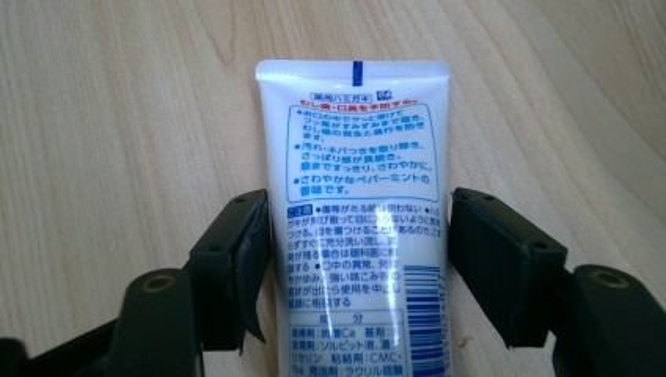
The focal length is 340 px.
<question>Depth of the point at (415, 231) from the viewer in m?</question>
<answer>0.084</answer>
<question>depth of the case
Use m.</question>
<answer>no case visible</answer>
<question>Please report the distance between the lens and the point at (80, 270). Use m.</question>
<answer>0.107</answer>
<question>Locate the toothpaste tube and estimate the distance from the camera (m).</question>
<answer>(357, 228), 0.083 metres</answer>
